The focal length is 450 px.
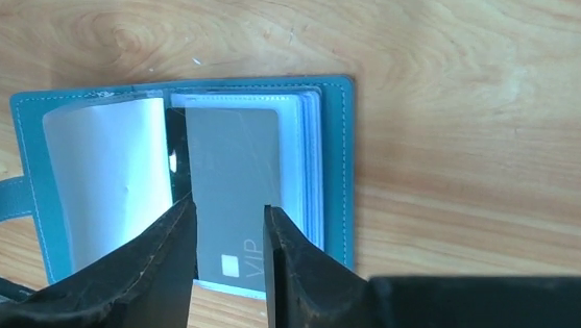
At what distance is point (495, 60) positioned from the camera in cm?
16.9

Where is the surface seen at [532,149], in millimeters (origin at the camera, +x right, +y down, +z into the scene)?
(89, -5, 174)

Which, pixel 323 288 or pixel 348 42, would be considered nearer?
pixel 323 288

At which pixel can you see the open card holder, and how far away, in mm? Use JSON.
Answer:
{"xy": [338, 171], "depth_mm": 190}

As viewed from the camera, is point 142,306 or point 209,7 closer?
point 142,306

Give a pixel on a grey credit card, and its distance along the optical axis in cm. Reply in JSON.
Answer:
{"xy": [232, 171], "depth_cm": 19.5}

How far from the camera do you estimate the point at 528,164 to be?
0.176 metres

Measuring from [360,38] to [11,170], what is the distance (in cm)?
21.4

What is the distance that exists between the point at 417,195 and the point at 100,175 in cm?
13.8

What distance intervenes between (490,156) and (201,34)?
129mm

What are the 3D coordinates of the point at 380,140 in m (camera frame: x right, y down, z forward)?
(0.036, -0.010, 0.188)

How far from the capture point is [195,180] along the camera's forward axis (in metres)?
0.201

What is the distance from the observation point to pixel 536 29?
0.534ft

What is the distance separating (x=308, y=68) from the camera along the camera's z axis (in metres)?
0.188

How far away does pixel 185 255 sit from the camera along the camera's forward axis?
124 mm

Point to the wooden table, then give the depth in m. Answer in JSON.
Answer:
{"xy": [433, 15], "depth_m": 0.170}

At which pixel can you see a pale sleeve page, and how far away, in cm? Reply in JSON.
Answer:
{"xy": [110, 171], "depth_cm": 19.6}

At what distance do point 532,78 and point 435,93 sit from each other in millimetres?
32

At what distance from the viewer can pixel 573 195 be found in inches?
6.87

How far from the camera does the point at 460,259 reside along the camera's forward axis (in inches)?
7.58

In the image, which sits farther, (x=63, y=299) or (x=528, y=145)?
(x=528, y=145)
